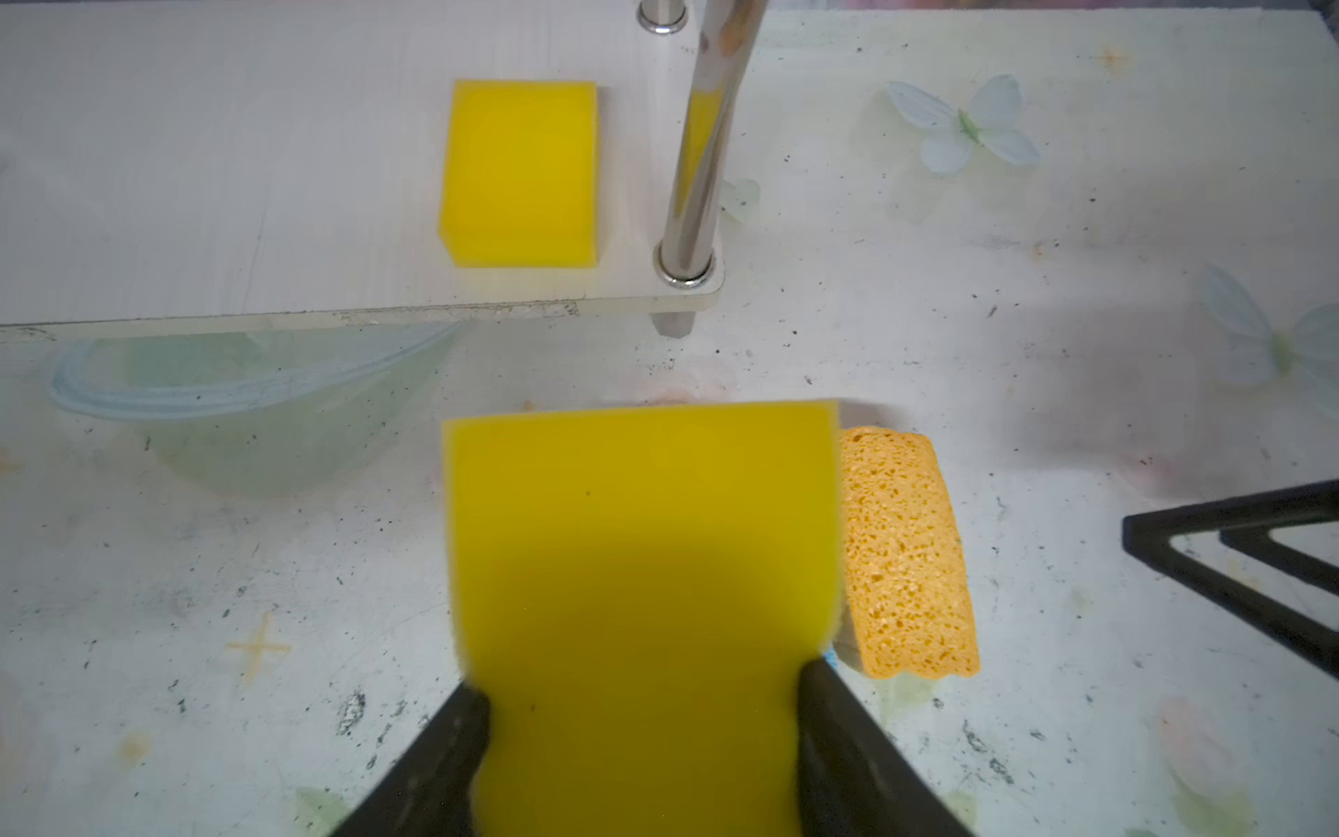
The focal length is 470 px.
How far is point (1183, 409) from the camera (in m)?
0.293
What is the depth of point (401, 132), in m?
0.257
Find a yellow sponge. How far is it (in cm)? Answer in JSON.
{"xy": [523, 144], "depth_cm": 22.5}
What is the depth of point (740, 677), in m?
0.082
